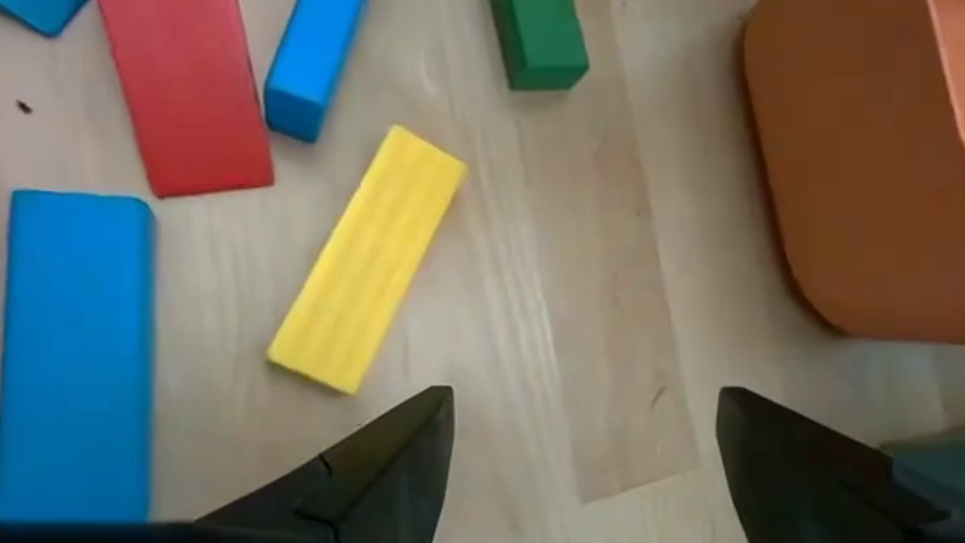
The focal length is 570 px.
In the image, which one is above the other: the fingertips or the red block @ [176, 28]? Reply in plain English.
The red block @ [176, 28] appears above the fingertips in the image.
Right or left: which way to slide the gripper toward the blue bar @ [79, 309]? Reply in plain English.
In this image, the blue bar @ [79, 309] sits on the gripper's left.
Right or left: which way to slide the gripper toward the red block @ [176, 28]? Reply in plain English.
In this image, the red block @ [176, 28] sits on the gripper's left.
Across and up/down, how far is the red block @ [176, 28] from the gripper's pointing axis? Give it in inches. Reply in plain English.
The in-plane displacement from the gripper axis to the red block @ [176, 28] amounts to 3.8 inches to the left and 2.8 inches up.
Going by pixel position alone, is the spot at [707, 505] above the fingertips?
No.
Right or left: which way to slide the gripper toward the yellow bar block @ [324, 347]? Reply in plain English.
In this image, the yellow bar block @ [324, 347] sits on the gripper's left.
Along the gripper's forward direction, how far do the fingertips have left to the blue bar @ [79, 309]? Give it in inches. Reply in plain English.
Along the tool axis, the blue bar @ [79, 309] sits beyond the tool tip by 0.7 inches.
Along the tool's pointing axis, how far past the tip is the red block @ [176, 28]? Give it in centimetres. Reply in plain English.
The axial distance from the jaws to the red block @ [176, 28] is 5.3 centimetres.
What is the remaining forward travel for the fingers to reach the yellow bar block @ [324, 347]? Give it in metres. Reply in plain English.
Ignoring sideways offset, the yellow bar block @ [324, 347] is ahead of the fingertips along the gripper's axis by 0.034 metres.
